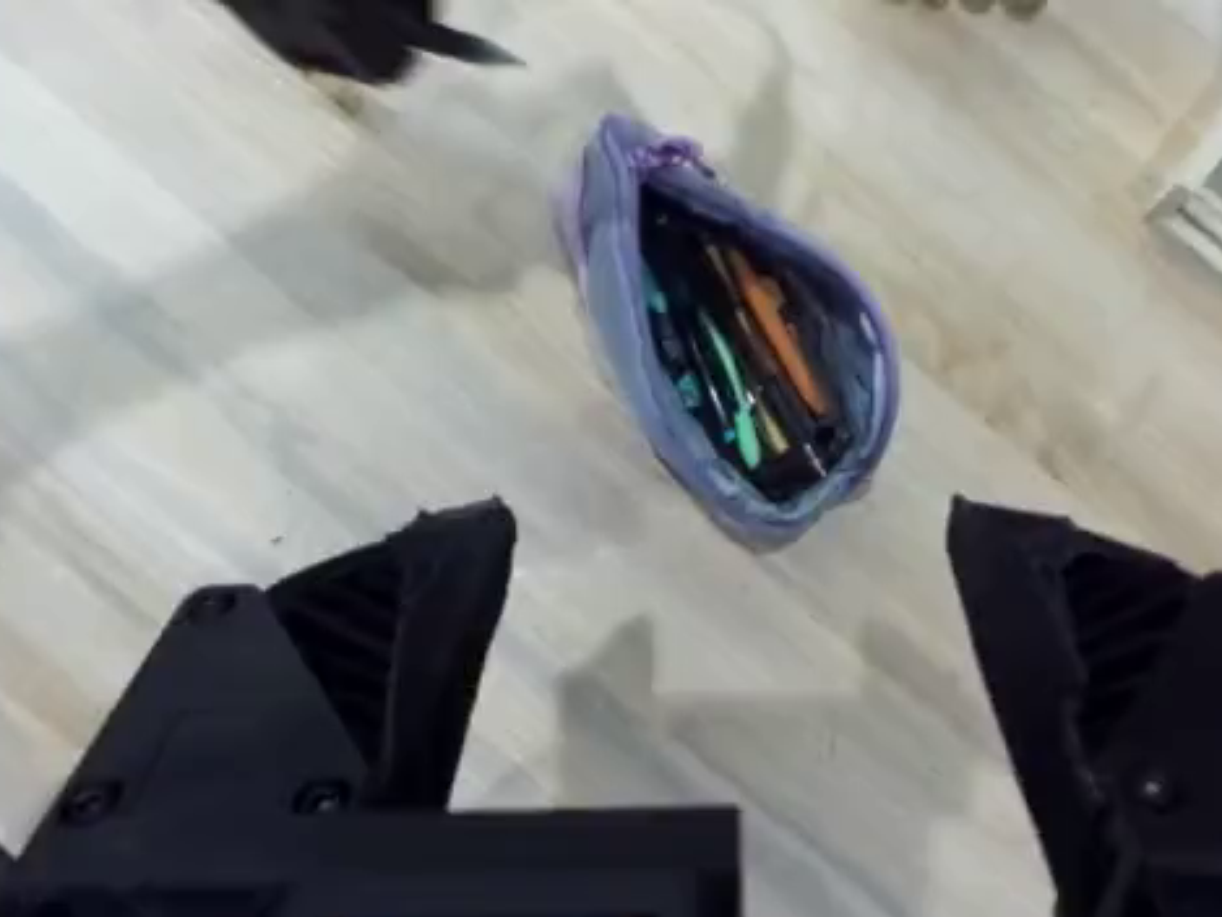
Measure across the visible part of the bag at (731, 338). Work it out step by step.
Real span ≈ 20.3 cm
Edge pixels: (581, 167), (861, 486)
Apparent span = √((861 − 581)² + (486 − 167)²) = 424 px
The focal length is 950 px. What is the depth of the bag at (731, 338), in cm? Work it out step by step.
Distance from the camera = focal length × real span ÷ apparent span = 950 × 20.3 ÷ 424 = 45.5 cm
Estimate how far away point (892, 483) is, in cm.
49.5
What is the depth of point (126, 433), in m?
0.466
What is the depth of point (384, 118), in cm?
50.6
